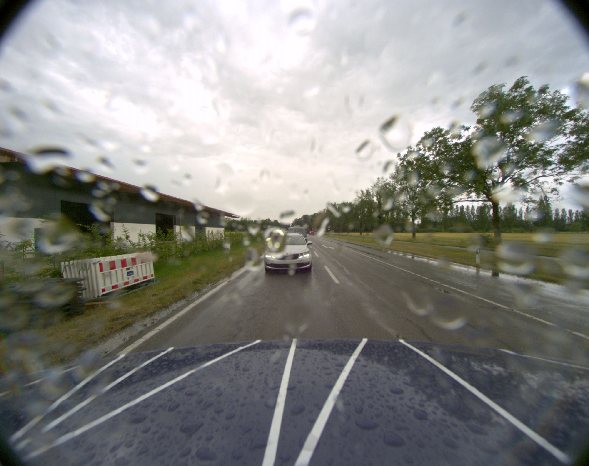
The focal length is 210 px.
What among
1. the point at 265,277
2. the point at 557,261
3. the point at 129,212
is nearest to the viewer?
the point at 265,277

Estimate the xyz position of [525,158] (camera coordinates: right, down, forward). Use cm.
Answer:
(1677, -561, 1510)

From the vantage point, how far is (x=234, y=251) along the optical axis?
66.5 feet

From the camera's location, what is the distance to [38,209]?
18975 millimetres

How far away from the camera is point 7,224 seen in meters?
16.9

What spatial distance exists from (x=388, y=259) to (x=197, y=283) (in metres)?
8.18

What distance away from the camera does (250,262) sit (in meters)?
10.6

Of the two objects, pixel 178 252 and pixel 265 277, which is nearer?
pixel 265 277

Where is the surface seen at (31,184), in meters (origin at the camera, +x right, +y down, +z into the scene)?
(-23.61, -4.53, 18.45)

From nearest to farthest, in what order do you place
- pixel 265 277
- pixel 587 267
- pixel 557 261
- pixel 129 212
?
pixel 265 277
pixel 587 267
pixel 557 261
pixel 129 212

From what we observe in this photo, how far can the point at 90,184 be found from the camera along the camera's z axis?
78.0ft

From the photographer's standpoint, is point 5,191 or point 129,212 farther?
point 129,212

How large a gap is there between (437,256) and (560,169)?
15.9m

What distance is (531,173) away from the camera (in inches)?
686

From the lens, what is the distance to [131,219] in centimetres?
2982

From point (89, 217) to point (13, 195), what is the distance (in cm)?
3582

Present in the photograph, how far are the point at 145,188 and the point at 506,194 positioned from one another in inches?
1475

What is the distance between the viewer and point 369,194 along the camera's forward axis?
44.3m

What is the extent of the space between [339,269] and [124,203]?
33438 mm

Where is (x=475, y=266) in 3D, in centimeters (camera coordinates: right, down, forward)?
(765, 132, 881)

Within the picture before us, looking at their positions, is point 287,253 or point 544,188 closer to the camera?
point 287,253

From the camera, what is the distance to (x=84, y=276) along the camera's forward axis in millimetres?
5384

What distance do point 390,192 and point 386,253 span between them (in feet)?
71.9
